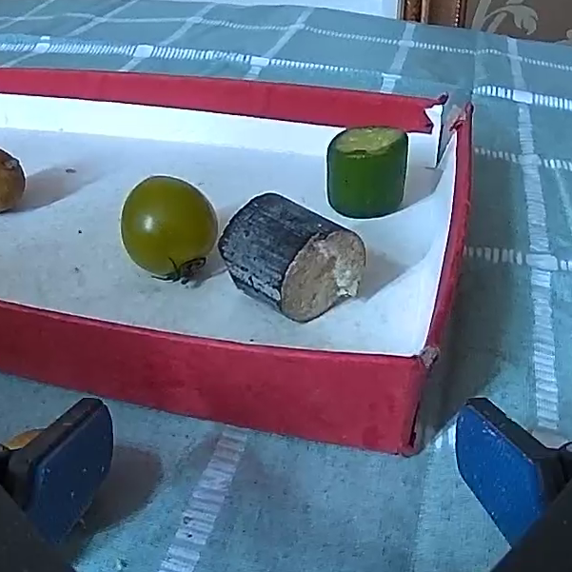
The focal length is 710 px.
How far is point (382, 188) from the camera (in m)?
0.288
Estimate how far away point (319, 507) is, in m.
0.173
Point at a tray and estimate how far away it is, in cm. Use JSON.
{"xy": [46, 283], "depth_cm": 25.2}
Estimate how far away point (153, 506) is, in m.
0.172
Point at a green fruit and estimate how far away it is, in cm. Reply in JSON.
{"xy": [167, 223], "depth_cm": 24.4}
